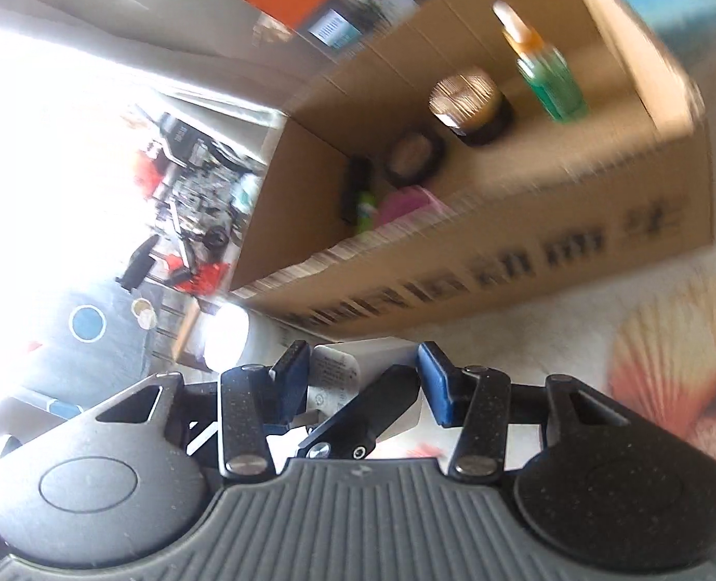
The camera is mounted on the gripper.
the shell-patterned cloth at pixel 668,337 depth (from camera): 14.8 cm.
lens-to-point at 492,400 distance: 8.6 cm.
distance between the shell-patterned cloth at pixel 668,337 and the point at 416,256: 13.7 cm.
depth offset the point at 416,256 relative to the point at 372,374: 3.5 cm.
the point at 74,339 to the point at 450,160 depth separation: 145.8 cm.
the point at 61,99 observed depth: 157.8 cm.
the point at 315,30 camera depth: 91.1 cm.
